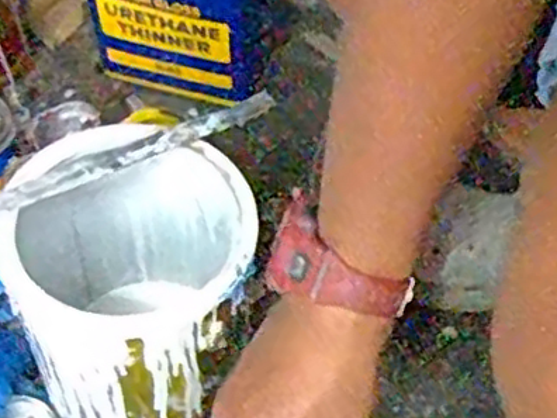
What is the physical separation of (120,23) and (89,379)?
406mm

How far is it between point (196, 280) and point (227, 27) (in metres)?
0.232

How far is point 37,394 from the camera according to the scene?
0.659 meters

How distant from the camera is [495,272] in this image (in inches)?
27.81

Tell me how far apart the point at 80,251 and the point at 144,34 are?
24.7cm

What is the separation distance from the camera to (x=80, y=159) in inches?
21.76

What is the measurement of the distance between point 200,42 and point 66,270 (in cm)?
25.8

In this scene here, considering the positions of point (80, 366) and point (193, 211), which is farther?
point (193, 211)

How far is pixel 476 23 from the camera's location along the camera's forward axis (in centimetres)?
36.9

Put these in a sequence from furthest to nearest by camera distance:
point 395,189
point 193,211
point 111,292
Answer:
1. point 111,292
2. point 193,211
3. point 395,189

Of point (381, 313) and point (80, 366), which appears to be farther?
point (80, 366)

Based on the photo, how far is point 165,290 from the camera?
2.426 ft

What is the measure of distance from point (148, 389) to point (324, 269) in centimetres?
18.4

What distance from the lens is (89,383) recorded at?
0.535m

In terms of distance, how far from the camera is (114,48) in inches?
34.05

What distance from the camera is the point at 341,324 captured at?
0.434 meters

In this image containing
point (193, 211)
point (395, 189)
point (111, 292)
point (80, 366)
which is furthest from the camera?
point (111, 292)

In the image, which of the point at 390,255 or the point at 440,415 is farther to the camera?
the point at 440,415

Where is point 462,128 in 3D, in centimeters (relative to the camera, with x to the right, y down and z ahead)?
(8.2, -3.5, 39.1)

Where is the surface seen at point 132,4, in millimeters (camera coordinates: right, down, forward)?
(-134, -184, 795)

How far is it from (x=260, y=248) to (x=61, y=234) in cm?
19.6

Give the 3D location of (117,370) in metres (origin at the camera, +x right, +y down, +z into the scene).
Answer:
(-0.100, 0.100, 0.514)

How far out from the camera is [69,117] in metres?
0.764
